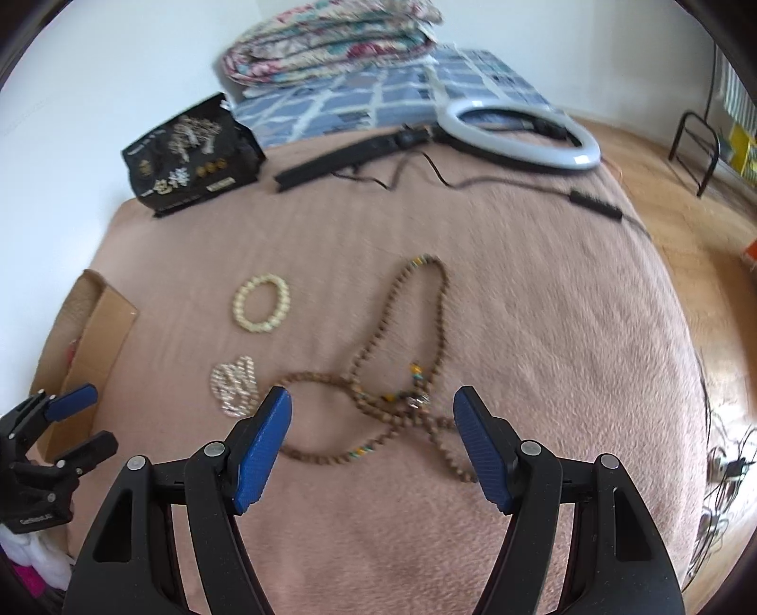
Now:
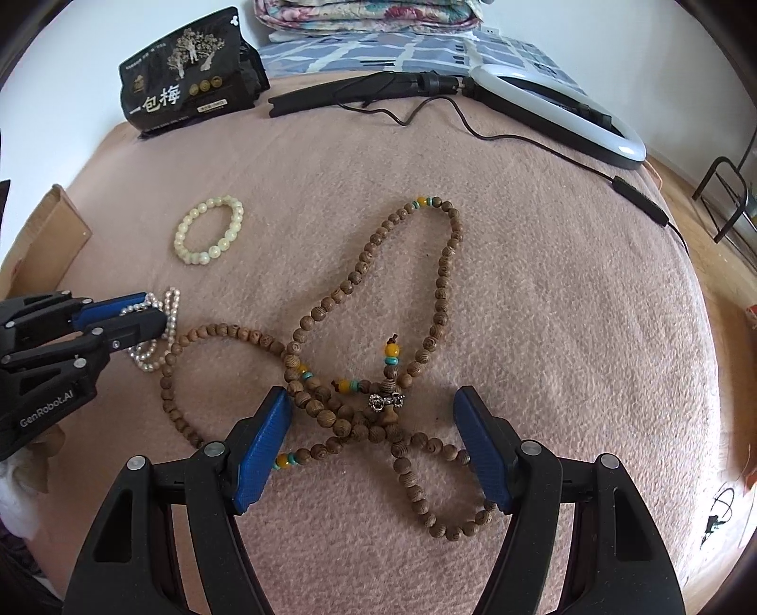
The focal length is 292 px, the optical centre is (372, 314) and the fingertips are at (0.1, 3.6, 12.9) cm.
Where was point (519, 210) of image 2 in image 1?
[490, 249]
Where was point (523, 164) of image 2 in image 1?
[490, 204]
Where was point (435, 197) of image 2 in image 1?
[427, 254]
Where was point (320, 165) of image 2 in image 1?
[336, 239]
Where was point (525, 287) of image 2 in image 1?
[499, 309]
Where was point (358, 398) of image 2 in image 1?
[400, 403]
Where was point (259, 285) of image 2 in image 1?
[316, 340]
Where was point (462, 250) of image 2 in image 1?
[451, 293]
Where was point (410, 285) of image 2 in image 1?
[420, 325]
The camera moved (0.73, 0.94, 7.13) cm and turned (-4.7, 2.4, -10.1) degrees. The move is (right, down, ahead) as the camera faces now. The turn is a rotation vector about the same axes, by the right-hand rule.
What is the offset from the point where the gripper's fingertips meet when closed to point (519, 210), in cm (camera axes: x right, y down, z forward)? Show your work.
Match in image 1: (490, 249)
Lens distortion: too large to triangulate
Depth by eye ≈ 16.3 cm
Right of the camera ≈ 9.5 cm
Down from the camera ≈ -6.7 cm
Offset = (right, down, depth) - fingertips = (9.5, -6.7, 16.3) - (0.1, 3.6, 12.9) = (9.4, -10.3, 3.4) cm
Between the fingers? no
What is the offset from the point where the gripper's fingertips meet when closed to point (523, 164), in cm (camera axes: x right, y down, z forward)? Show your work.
Match in image 1: (490, 204)
Lens distortion: too large to triangulate
Depth by eye ≈ 18.8 cm
Right of the camera ≈ 12.1 cm
Down from the camera ≈ -12.0 cm
Offset = (right, down, depth) - fingertips = (12.1, -12.0, 18.8) - (0.1, 3.6, 12.9) = (12.0, -15.6, 5.9) cm
Between the fingers? no
